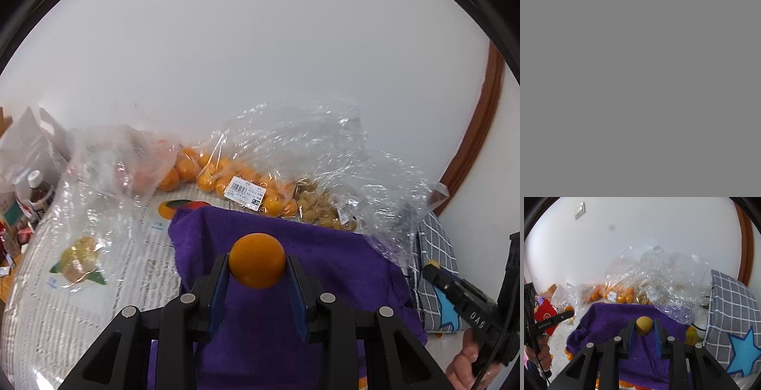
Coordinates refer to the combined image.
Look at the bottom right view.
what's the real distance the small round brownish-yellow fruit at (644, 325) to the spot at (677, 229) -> Straight line: 35.8 cm.
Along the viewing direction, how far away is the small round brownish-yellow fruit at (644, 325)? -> About 11.0 cm from the camera.
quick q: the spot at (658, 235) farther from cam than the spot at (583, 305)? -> no
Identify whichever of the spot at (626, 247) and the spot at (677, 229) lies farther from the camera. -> The spot at (626, 247), I'd say.
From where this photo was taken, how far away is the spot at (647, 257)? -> The depth is 32.8 cm.
